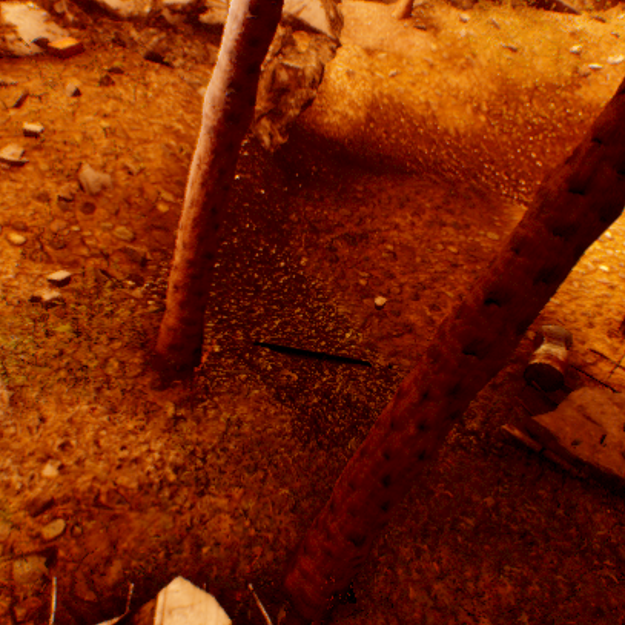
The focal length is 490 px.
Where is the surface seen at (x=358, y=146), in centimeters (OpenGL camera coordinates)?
(117, 406, -1227)

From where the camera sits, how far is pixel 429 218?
11099 mm

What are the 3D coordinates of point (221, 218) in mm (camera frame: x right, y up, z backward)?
(-874, 904, -4904)

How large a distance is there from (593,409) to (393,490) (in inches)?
170

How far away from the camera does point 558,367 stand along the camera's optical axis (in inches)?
262

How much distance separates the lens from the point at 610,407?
615cm

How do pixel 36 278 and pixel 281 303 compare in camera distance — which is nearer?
pixel 36 278

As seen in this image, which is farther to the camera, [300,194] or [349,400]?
[300,194]

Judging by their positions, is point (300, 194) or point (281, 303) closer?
point (281, 303)

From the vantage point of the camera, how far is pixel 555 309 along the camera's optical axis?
30.1 feet

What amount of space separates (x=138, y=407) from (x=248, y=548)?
6.15 feet

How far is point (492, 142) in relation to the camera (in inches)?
521

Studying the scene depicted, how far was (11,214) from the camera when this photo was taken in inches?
274

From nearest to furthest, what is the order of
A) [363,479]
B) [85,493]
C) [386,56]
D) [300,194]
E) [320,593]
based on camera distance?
[363,479], [320,593], [85,493], [300,194], [386,56]

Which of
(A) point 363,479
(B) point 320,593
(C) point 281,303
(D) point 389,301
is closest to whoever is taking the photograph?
(A) point 363,479

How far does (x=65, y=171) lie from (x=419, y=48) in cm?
1036

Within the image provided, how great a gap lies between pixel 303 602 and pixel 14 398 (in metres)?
3.36

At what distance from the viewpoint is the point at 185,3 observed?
36.4ft

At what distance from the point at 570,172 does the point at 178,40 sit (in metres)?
11.3

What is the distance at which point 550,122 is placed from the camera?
531 inches

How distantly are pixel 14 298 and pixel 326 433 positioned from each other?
3.97m

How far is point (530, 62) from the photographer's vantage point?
13.9m

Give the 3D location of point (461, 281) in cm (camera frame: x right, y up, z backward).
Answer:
(289, 58, -940)
